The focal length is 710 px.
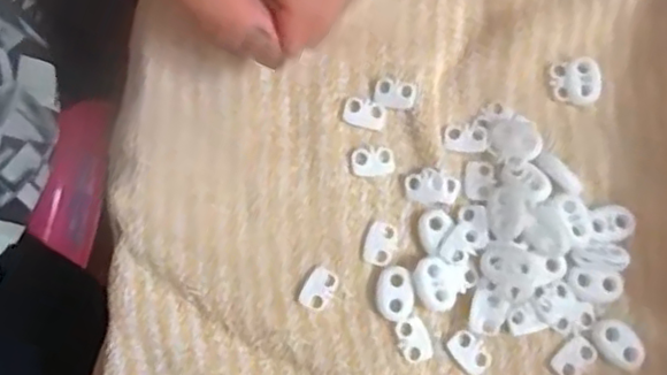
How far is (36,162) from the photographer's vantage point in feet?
1.257

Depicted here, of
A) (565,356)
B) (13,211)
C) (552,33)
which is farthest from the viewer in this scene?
(13,211)

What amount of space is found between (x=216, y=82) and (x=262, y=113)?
25mm

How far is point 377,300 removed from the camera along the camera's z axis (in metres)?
0.292

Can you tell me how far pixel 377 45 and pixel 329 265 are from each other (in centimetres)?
10.1

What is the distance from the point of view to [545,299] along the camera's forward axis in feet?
0.946

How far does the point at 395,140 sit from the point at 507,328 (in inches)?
3.66

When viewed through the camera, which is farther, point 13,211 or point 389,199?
point 13,211

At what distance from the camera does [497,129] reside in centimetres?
30.5

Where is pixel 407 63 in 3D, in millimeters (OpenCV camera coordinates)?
(33, -55, 313)

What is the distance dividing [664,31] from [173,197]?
0.231 metres

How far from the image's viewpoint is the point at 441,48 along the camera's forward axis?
0.320 m

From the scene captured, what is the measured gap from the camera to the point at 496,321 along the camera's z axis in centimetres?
28.6

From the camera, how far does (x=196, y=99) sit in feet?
1.037

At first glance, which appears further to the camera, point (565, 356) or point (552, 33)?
point (552, 33)

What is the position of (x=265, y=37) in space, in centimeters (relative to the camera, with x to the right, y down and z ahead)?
(-2.5, -5.6, 26.3)

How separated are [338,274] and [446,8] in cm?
13.2

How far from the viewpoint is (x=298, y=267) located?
29.9cm

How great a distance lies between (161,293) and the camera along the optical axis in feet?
0.975

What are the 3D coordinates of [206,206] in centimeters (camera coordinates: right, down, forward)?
(-5.5, 0.8, 30.4)

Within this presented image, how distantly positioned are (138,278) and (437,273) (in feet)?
0.412

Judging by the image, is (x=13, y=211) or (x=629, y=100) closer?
(x=629, y=100)

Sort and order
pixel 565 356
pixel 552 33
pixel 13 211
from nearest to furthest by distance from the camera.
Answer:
pixel 565 356 < pixel 552 33 < pixel 13 211
